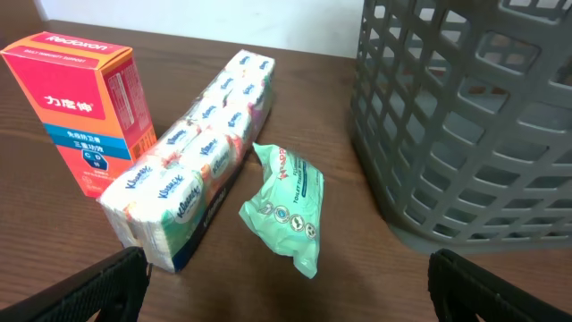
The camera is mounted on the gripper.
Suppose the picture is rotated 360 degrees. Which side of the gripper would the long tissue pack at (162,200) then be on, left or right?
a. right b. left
b. left
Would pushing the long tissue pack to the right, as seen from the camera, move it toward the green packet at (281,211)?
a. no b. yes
b. yes
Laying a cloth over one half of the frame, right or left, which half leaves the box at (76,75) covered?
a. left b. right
a. left
